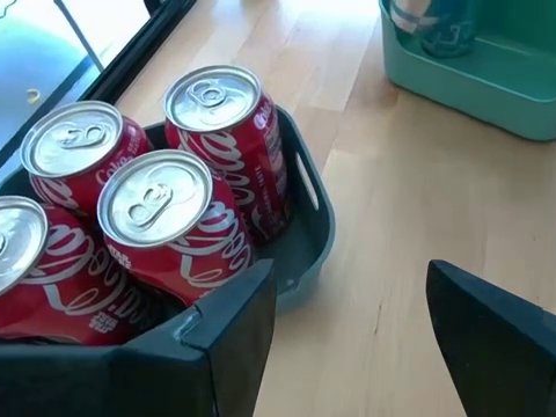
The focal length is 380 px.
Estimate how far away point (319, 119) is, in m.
0.363
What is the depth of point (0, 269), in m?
0.159
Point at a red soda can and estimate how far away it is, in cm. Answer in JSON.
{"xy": [30, 279], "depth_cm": 16.1}
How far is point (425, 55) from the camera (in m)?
0.397
